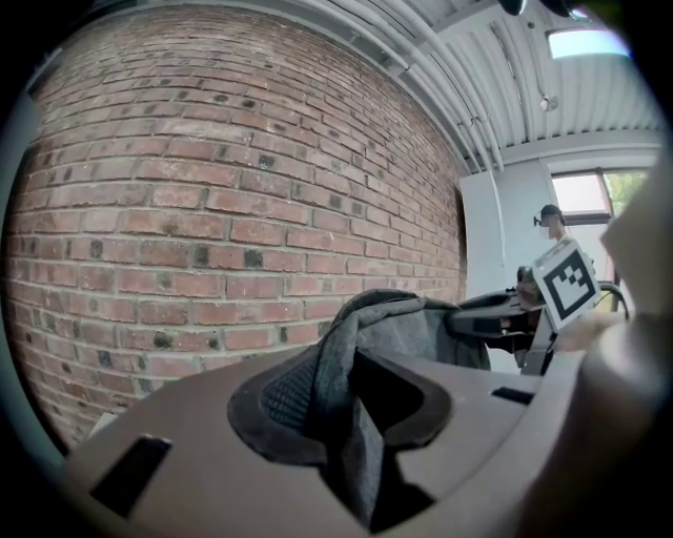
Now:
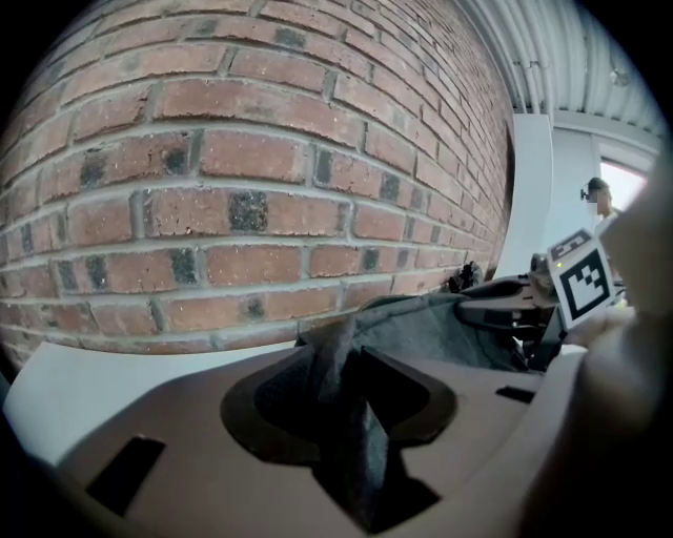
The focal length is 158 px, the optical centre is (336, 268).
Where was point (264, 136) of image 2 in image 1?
[252, 329]
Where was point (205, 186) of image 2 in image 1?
[230, 355]
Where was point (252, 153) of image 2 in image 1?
[249, 339]
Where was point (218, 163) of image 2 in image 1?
[234, 345]
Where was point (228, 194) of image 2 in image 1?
[241, 357]
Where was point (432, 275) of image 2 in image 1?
hidden
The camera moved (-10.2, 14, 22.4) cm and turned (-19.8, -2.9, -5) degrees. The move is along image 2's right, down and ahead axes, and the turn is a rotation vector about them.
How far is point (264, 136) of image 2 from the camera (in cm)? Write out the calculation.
Match in image 1: (252, 329)
Lens distortion: too large to triangulate
Depth ≈ 12.6 cm
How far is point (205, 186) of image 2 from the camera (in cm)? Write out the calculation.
Match in image 1: (230, 355)
Lens distortion: too large to triangulate
Depth ≈ 11.7 cm
